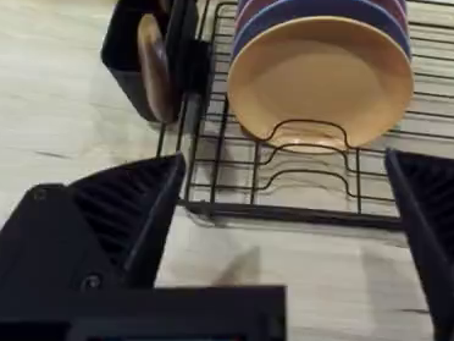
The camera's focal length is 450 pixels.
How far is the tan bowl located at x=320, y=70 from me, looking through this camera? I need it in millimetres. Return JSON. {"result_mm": 428}
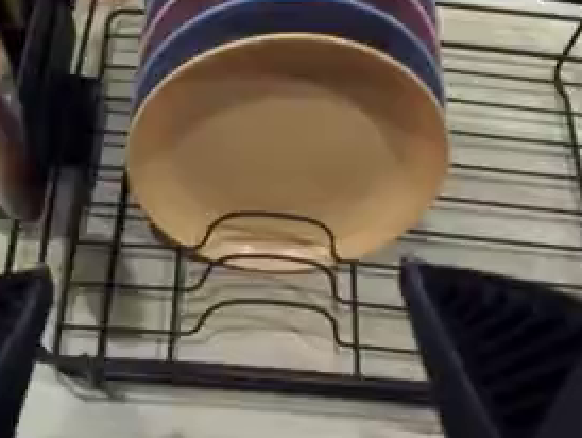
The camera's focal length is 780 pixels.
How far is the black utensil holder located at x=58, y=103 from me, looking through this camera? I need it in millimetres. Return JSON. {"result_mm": 479}
